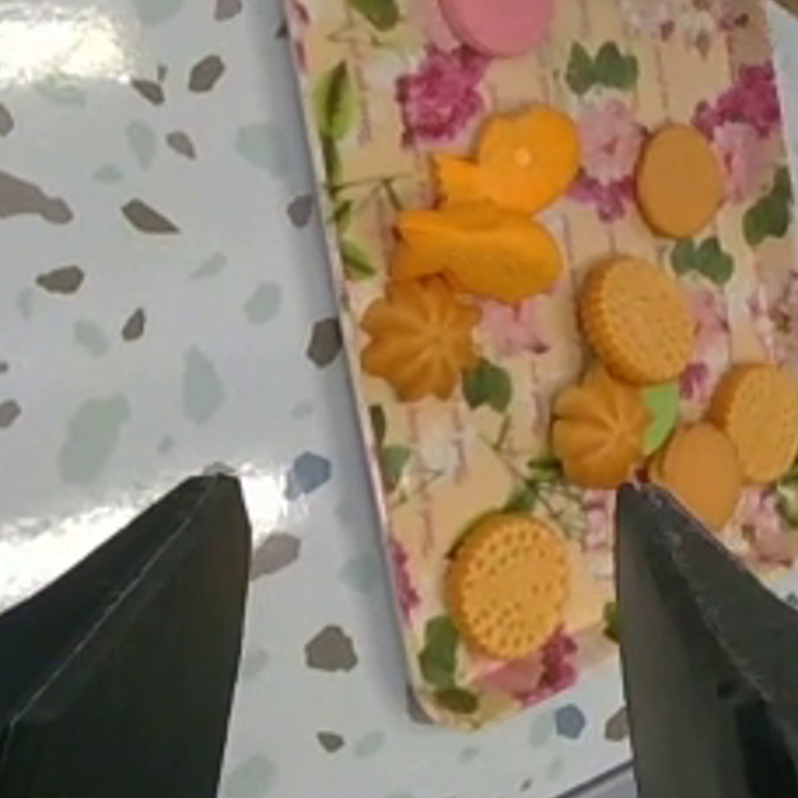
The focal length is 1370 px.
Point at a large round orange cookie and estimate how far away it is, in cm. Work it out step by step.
Position in the image: (638, 327)
Endpoints: (635, 260), (635, 383)
Size in pixels = 383 - 260 = 123 px
Physical size: about 4.5 cm
Distance = focal length * physical size / size in pixels = 1370 * 4.5 / 123 = 50.1 cm
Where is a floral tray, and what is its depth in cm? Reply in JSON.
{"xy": [663, 40], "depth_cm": 52.0}
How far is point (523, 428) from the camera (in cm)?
47.6
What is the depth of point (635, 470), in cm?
49.8
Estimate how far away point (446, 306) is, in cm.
44.5
